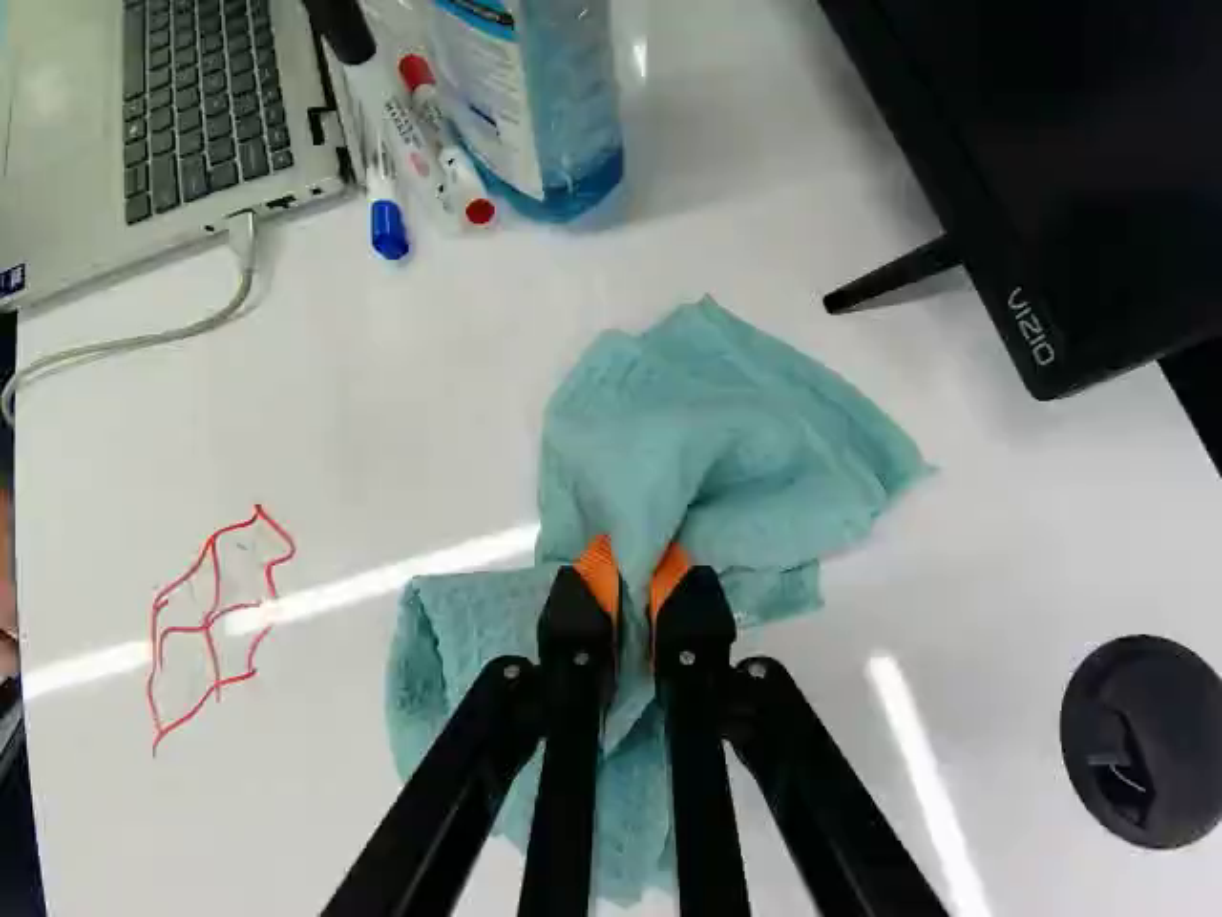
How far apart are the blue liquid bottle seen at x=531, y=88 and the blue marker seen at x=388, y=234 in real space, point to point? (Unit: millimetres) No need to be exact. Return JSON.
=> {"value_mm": 110}
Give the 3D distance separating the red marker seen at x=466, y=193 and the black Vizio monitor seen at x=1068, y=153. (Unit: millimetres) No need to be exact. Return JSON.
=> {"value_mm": 253}
